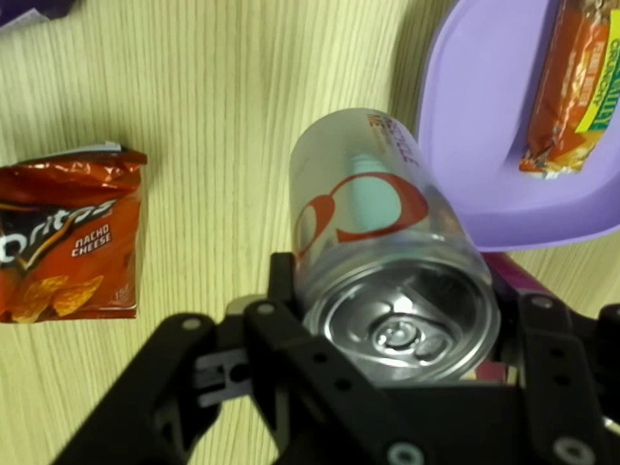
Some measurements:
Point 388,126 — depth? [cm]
18.8 centimeters
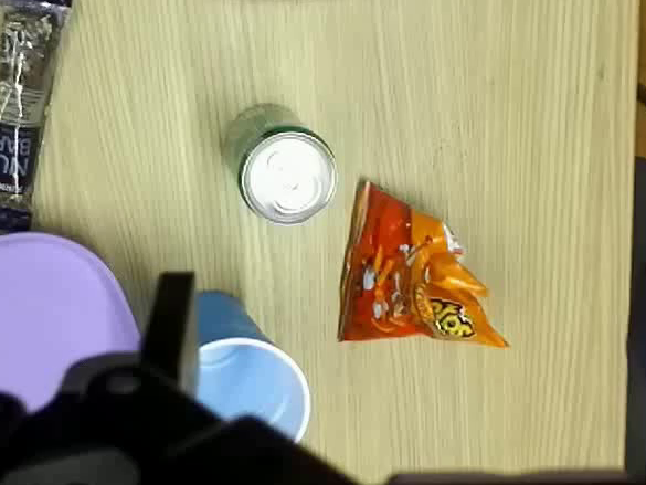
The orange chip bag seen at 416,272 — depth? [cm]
54.6 centimeters
